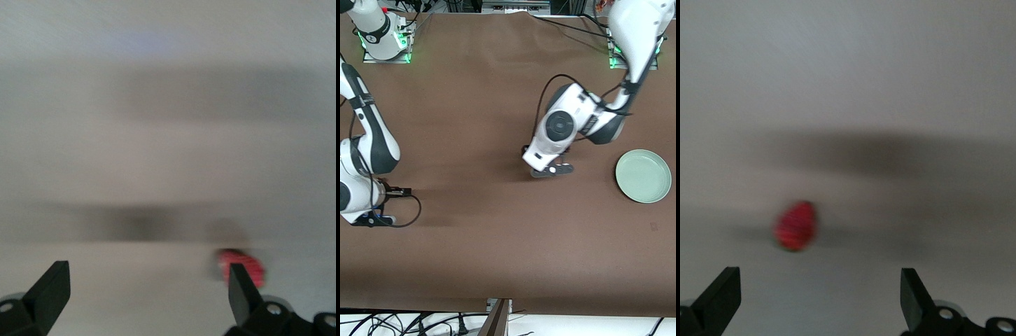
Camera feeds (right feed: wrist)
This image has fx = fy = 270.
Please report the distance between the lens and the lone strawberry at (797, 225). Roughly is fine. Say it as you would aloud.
two hundred one millimetres
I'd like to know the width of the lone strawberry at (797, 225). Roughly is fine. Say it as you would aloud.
thirty-eight millimetres
